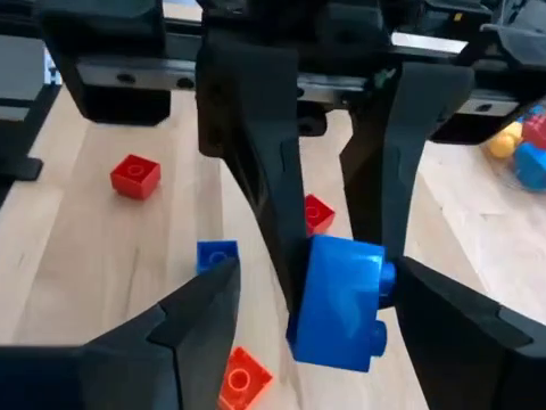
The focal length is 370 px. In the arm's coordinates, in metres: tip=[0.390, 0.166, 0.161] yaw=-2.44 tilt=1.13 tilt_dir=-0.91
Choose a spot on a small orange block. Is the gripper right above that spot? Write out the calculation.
Small orange block: at (247, 379)
Spot straight below the gripper: (316, 269)
Offset right in the image ≈ -0.017 m
Offset up in the image ≈ 0.020 m (measured in the arm's xy plane; from this camera angle, the point appears below the landing spot)
Image right, in the arm's axes = (cos(yaw), sin(yaw)) = (cos(-2.44), sin(-2.44)) = (-0.764, -0.645)
Image up, in the arm's axes = (-sin(yaw), cos(yaw)) = (0.645, -0.764)
Move = offset right * image right + offset up * image up = -0.017 * (-0.764, -0.645) + 0.020 * (0.645, -0.764) = (0.026, -0.004) m
Target = tip + move = (0.390, 0.166) + (0.026, -0.004) = (0.416, 0.162) m
Length of the move = sqrt(0.026^2 + (-0.004)^2) = 0.026 m
Lined up (within 0.02 m)? 0.026 >= 0.02, so no
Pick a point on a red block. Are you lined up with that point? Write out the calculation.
Red block: at (135, 174)
Spot straight below the gripper: (316, 269)
Offset right in the image ≈ -0.129 m
Offset up in the image ≈ 0.188 m
Image right, in the arm's axes = (cos(yaw), sin(yaw)) = (cos(-2.44), sin(-2.44)) = (-0.764, -0.645)
Image up, in the arm's axes = (-sin(yaw), cos(yaw)) = (0.645, -0.764)
Move = offset right * image right + offset up * image up = -0.129 * (-0.764, -0.645) + 0.188 * (0.645, -0.764) = (0.220, -0.060) m
Target = tip + move = (0.390, 0.166) + (0.220, -0.060) = (0.610, 0.106) m
Length of the move = sqrt(0.220^2 + (-0.060)^2) = 0.228 m
Lined up (within 0.02 m)? 0.228 >= 0.02, so no
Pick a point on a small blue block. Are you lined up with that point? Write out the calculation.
Small blue block: at (214, 249)
Spot straight below the gripper: (316, 269)
Offset right in the image ≈ -0.049 m
Offset up in the image ≈ 0.115 m
Image right, in the arm's axes = (cos(yaw), sin(yaw)) = (cos(-2.44), sin(-2.44)) = (-0.764, -0.645)
Image up, in the arm's axes = (-sin(yaw), cos(yaw)) = (0.645, -0.764)
Move = offset right * image right + offset up * image up = -0.049 * (-0.764, -0.645) + 0.115 * (0.645, -0.764) = (0.112, -0.056) m
Target = tip + move = (0.390, 0.166) + (0.112, -0.056) = (0.502, 0.110) m
Length of the move = sqrt(0.112^2 + (-0.056)^2) = 0.125 m
Lined up (within 0.02 m)? 0.125 >= 0.02, so no
